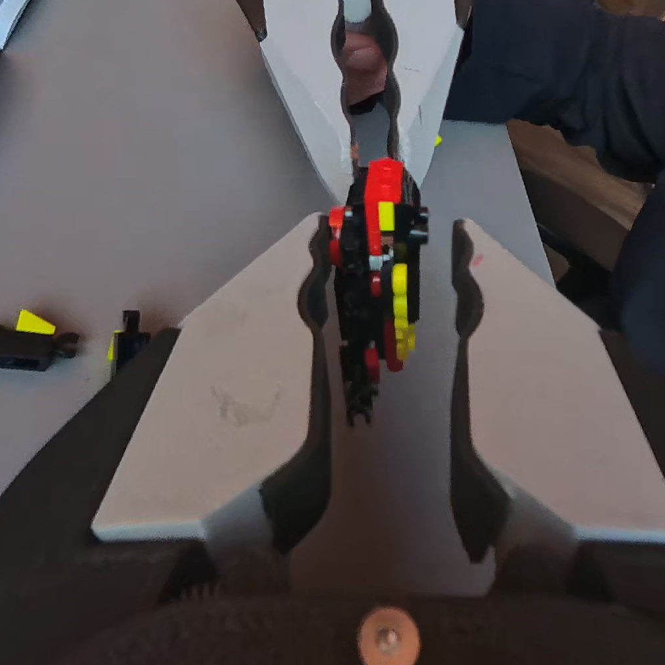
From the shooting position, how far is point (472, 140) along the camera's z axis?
13.50 inches

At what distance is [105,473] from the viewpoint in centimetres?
7.6

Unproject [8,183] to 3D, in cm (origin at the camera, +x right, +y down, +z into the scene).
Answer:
(-9.4, -4.6, 16.6)

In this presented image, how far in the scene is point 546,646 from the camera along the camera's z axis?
51 millimetres

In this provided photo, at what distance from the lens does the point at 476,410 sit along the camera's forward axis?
0.256 ft

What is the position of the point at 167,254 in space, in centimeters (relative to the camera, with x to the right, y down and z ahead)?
(-5.3, -2.7, 18.2)

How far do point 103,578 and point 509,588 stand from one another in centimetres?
4.4

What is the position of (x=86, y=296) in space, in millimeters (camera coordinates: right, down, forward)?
(-69, -12, 162)

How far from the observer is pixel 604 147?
38.8 cm

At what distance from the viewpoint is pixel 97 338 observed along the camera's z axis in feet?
0.520

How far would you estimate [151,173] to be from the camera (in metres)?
0.194

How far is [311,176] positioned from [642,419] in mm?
192

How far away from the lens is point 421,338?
22.6 cm

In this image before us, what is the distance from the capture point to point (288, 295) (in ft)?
0.339
